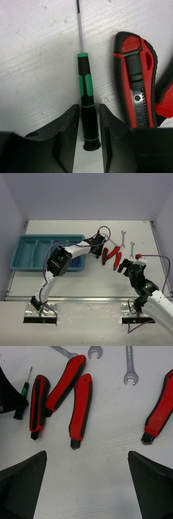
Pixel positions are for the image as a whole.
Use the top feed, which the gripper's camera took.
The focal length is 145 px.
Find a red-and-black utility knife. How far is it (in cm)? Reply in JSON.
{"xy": [134, 77], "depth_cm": 11.7}
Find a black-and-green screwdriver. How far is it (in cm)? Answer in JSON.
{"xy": [87, 87], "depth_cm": 12.4}
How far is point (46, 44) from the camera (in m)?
0.119
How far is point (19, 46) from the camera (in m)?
0.117
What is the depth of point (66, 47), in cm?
12.2
